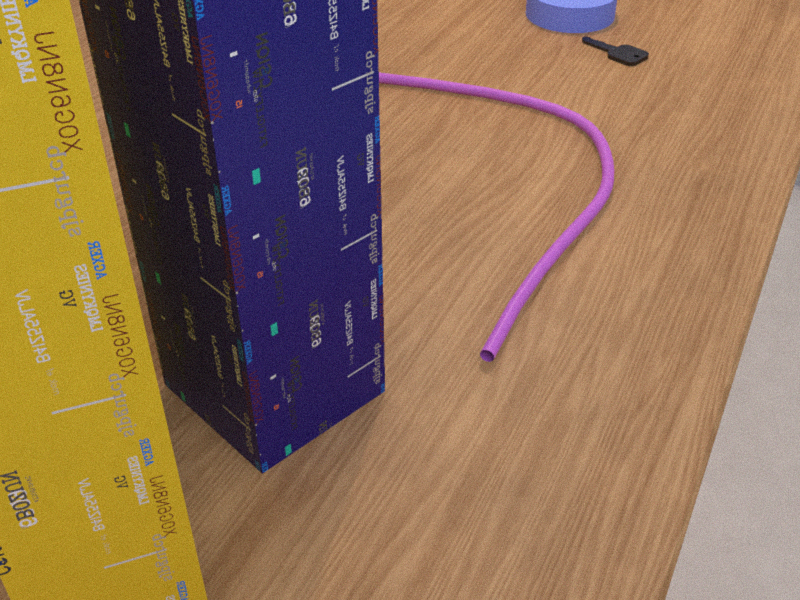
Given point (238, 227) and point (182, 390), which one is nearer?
point (238, 227)

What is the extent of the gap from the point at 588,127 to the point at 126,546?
399mm

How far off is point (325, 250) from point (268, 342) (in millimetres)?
39

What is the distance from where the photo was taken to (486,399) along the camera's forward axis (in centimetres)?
41.3

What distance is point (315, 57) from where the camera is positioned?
29.8cm

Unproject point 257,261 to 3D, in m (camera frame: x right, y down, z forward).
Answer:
(-0.048, -0.013, 0.322)

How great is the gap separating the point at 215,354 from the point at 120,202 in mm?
207

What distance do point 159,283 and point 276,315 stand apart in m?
0.057

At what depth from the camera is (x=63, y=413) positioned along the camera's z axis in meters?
0.247

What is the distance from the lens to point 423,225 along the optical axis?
0.515 meters

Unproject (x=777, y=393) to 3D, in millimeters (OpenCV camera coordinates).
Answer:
(577, 143, 1463)

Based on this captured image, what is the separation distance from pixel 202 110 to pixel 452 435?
180 mm

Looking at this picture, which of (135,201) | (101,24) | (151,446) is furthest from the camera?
(135,201)

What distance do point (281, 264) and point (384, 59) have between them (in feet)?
1.234

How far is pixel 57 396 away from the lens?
0.243 m

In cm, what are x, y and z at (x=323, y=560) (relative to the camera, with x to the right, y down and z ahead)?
(-2.8, 9.5, 35.0)

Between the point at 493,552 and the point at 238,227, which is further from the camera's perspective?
the point at 493,552

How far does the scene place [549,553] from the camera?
0.352 metres

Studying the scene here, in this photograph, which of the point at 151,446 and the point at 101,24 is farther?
the point at 101,24

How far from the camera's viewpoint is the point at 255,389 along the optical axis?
35.3 centimetres

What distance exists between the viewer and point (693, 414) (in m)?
0.406

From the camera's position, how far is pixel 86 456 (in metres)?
0.259

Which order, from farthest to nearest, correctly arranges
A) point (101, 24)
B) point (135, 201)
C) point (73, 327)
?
1. point (135, 201)
2. point (101, 24)
3. point (73, 327)
